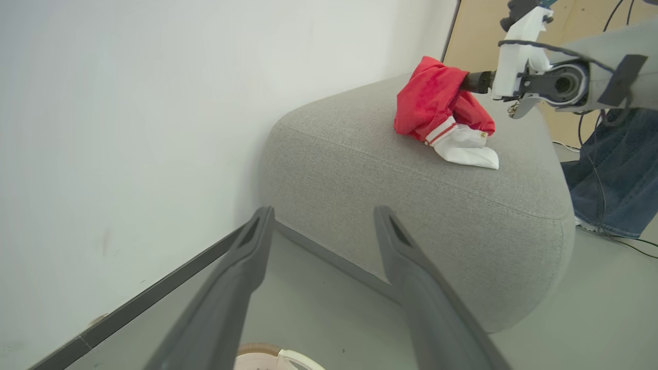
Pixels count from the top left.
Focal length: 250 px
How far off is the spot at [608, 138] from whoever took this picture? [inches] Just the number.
30.6
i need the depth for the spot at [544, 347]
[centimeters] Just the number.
48.6
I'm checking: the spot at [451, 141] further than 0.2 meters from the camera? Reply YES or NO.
YES
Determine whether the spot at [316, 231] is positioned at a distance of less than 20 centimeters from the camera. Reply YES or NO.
NO
